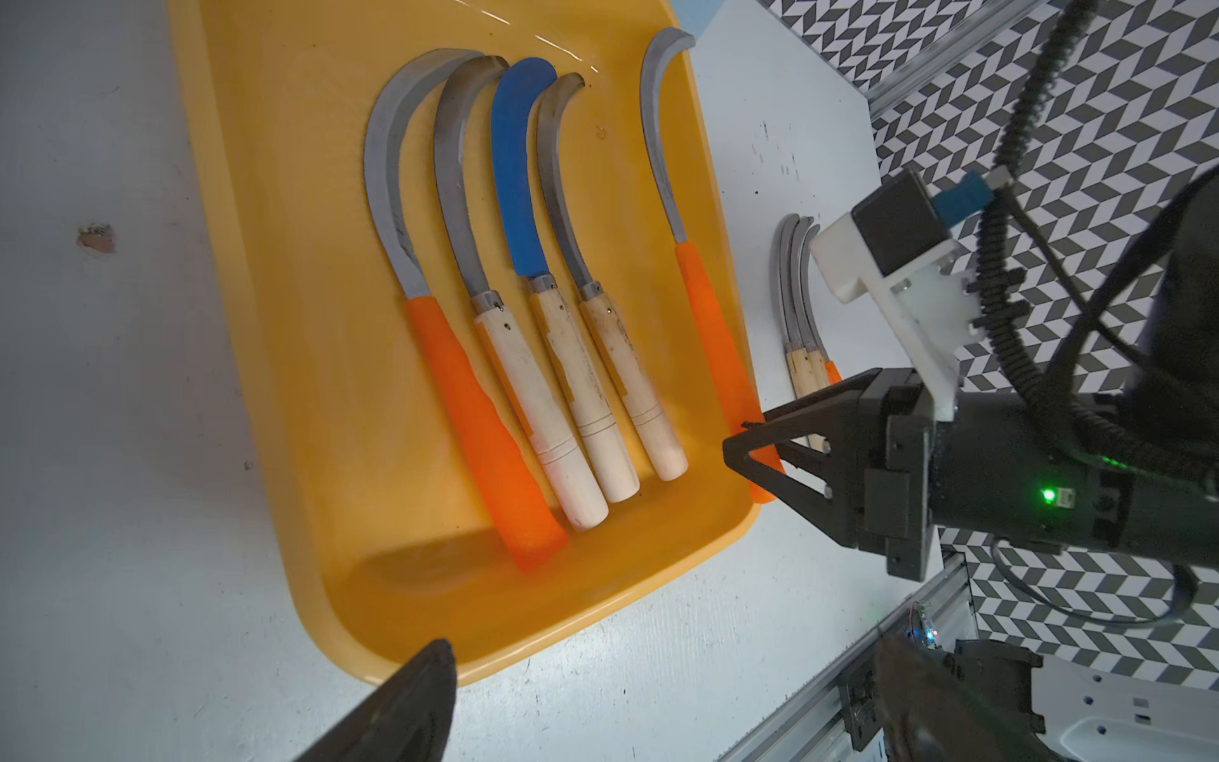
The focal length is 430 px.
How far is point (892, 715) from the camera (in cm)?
8.3
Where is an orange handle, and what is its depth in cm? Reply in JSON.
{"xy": [510, 490], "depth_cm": 23.0}
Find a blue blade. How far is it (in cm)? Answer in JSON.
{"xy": [522, 83], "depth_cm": 27.3}
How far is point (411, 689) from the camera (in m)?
0.082
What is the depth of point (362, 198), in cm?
21.9
